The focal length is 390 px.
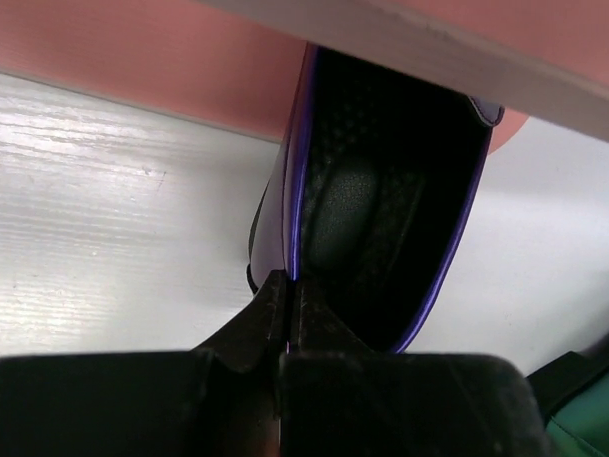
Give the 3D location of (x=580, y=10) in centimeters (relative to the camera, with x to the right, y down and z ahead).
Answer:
(3.0, -2.4, 4.3)

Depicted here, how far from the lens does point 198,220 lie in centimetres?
22.3

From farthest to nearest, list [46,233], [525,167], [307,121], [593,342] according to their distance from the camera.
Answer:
[593,342] → [525,167] → [46,233] → [307,121]

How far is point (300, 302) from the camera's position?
0.108m

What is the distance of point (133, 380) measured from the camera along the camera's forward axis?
0.106 feet

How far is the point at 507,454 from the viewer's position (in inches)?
1.10

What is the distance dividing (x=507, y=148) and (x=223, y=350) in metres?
0.257

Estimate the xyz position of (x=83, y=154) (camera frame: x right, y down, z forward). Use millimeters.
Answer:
(-115, -38, 204)

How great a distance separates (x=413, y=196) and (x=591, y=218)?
0.690 ft

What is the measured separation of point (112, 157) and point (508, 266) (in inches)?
10.58

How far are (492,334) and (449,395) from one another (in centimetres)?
29.4

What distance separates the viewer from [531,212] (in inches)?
10.97

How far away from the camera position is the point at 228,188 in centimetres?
22.5

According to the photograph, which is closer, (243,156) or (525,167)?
(243,156)

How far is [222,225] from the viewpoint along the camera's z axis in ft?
0.745

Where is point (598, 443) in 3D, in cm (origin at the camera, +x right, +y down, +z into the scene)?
(18.9, 13.8, 24.4)

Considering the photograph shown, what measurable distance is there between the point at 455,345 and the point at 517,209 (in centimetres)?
10.7

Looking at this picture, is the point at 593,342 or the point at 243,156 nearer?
the point at 243,156

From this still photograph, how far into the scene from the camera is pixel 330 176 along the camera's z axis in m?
0.171

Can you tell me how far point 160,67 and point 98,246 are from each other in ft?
0.329

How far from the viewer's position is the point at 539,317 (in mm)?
296

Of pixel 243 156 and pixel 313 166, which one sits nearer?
pixel 313 166

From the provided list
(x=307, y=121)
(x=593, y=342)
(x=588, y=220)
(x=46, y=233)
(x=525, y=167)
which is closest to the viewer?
(x=307, y=121)
